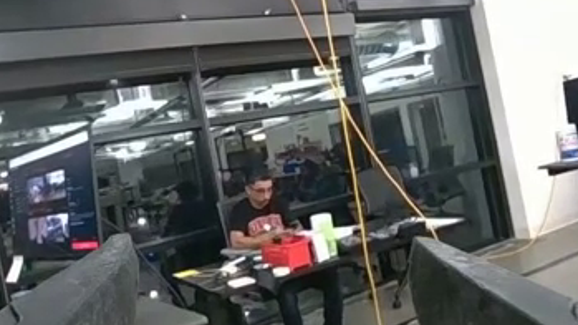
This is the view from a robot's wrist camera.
Depth to the spot at (496, 45), please. Answer in m. Tell me briefly.
Close to 5.22 metres.

Judging from the image, how far is the spot at (330, 9) from the spot at (17, 193)? Answer in m. Tell me briefly.
approx 3.42 metres

How far away from the viewer does the spot at (404, 35) sit? Answer in m. Tell me briefly.
5.09 metres from the camera.

